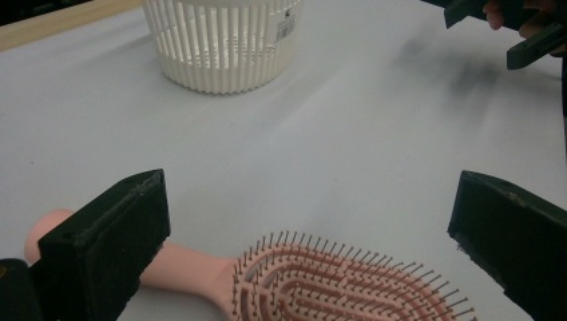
Query: What's the z-distance of the hairbrush at pixel 321,284 from the camera?
Result: approximately 16.6 cm
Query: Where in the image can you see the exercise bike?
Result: not visible
Query: How far is the surface at 115,83 away from the surface at 470,155?
Result: approximately 33.8 cm
